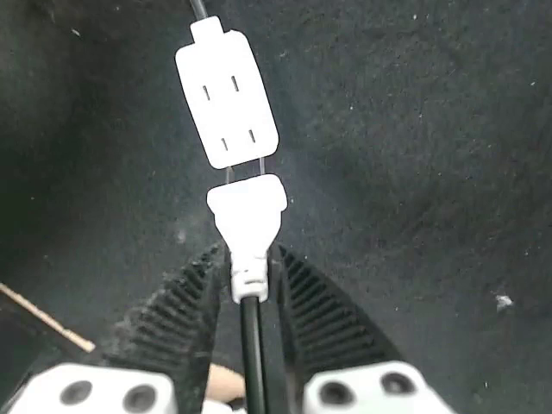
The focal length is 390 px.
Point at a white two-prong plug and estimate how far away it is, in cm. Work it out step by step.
Position in the image: (247, 205)
Endpoints: (241, 181), (267, 277)
Size in the image = √((267 - 241)² + (277 - 181)²) = 99 px
Real size ≈ 3.2 cm
Depth = focal length × real size / size in the image = 390 × 3.2 / 99 = 12.6 cm
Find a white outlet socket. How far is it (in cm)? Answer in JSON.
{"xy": [225, 101], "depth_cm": 15.1}
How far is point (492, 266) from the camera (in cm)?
20.2
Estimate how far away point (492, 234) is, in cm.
19.4
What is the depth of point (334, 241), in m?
0.200
